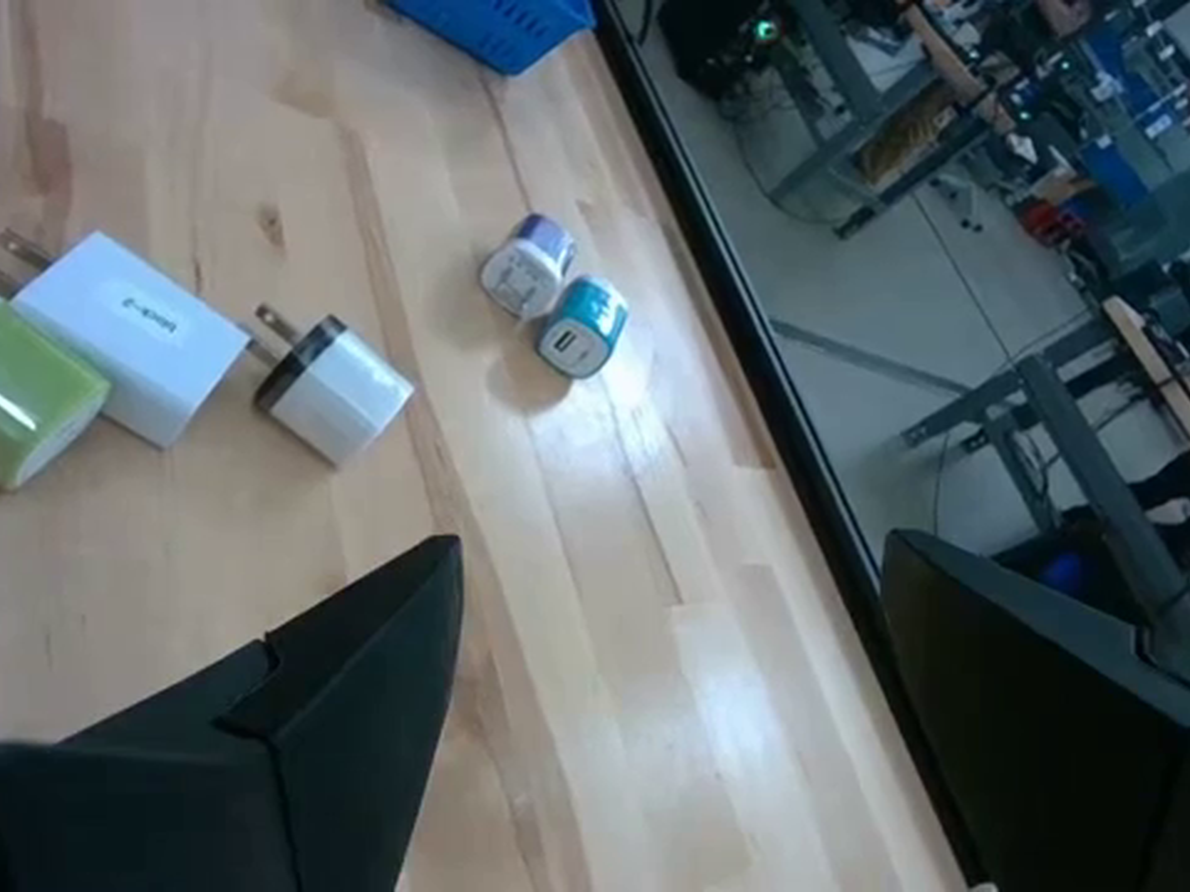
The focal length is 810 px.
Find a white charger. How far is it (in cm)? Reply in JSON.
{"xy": [333, 392], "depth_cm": 23.2}
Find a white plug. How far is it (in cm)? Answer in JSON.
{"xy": [102, 301], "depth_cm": 20.1}
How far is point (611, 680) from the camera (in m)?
0.285
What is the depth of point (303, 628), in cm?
7.7
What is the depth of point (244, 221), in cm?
27.6
